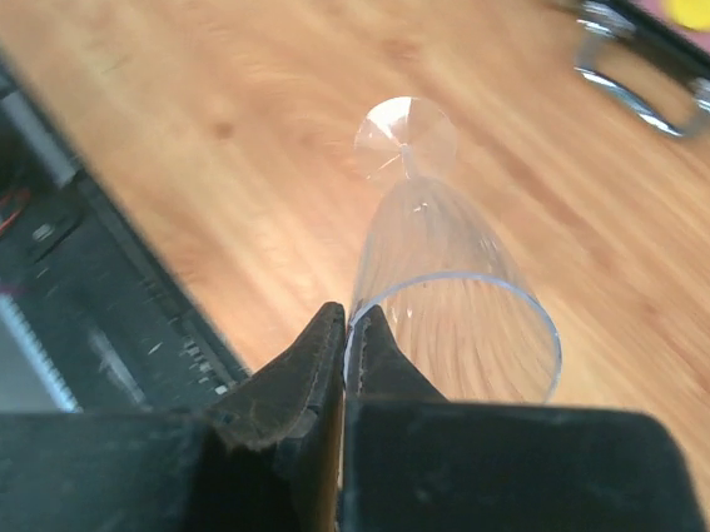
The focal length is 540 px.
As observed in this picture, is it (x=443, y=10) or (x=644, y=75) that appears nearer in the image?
(x=644, y=75)

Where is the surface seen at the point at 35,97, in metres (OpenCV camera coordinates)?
(-0.313, -0.166, 0.525)

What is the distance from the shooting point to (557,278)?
1.298ft

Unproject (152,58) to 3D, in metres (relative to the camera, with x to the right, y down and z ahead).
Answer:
(-0.189, -0.194, 0.497)

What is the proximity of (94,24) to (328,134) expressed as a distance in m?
0.271

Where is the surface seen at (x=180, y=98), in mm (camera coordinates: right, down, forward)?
(-158, -153, 485)

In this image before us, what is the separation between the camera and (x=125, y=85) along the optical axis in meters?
0.501

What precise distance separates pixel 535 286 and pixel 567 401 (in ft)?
0.281

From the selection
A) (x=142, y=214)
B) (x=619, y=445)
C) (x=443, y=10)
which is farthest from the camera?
(x=142, y=214)

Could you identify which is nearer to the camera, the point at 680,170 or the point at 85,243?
the point at 680,170

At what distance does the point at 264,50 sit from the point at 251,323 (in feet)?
0.785

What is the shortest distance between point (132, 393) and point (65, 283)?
12.1 cm

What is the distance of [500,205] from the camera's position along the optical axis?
16.14 inches

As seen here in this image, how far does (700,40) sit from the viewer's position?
364 millimetres

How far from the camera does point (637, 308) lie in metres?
0.381

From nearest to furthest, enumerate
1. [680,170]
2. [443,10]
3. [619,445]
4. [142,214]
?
[619,445] → [680,170] → [443,10] → [142,214]

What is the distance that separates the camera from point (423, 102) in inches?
16.97

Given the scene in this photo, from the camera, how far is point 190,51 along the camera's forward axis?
48.8 cm

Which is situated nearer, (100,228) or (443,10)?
(443,10)

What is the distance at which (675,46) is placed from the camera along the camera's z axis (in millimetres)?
357

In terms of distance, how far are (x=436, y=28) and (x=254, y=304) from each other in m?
0.274

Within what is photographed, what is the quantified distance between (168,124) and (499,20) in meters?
0.300

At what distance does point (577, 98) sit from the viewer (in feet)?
1.326
